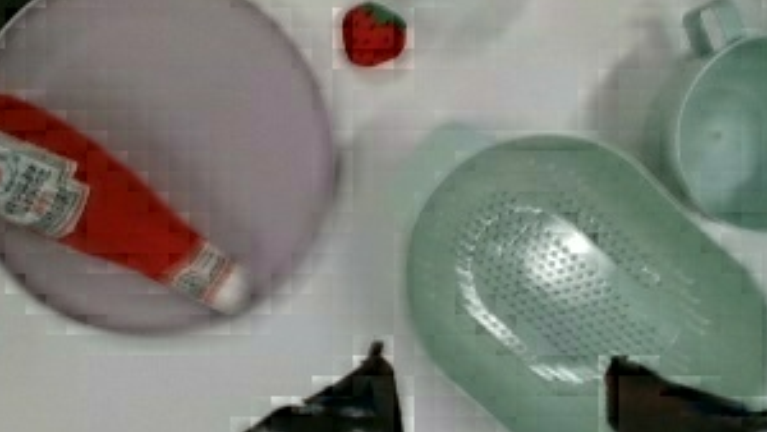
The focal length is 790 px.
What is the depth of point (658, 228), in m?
0.524
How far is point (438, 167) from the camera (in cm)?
57.8
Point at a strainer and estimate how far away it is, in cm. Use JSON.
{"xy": [566, 272], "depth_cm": 54.8}
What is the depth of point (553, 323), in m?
0.546
